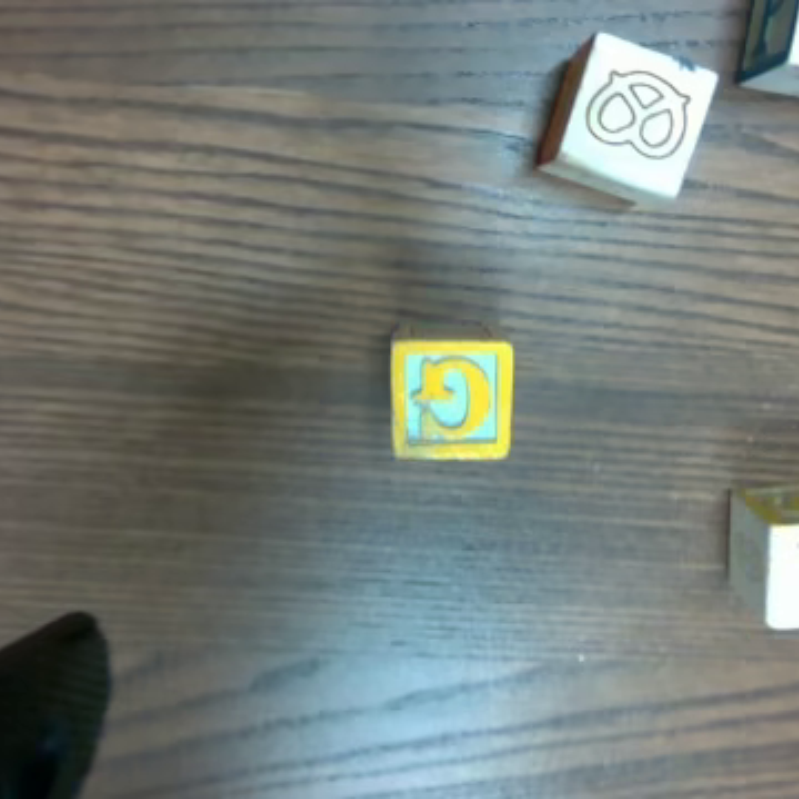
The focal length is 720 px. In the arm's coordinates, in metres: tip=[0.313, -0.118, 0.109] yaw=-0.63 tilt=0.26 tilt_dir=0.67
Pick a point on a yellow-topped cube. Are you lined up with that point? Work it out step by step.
Yellow-topped cube: at (453, 362)
Spot straight below the gripper: (437, 464)
Error right in the image ≈ 0.004 m
Error up in the image ≈ 0.025 m
Image right, in the arm's axes = (cos(yaw), sin(yaw)) = (cos(-0.63), sin(-0.63)) = (0.808, -0.589)
Image up, in the arm's axes = (-sin(yaw), cos(yaw)) = (0.589, 0.808)
Move = error right · image right + error up · image up = 0.004 · (0.808, -0.589) + 0.025 · (0.589, 0.808) = (0.018, 0.018) m
Goal = tip + move = (0.313, -0.118) + (0.018, 0.018) = (0.331, -0.100) m
Length of the move = √(0.018² + 0.018²) = 0.025 m
Lined up (within 0.02 m)? 0.025 ≥ 0.02, so no
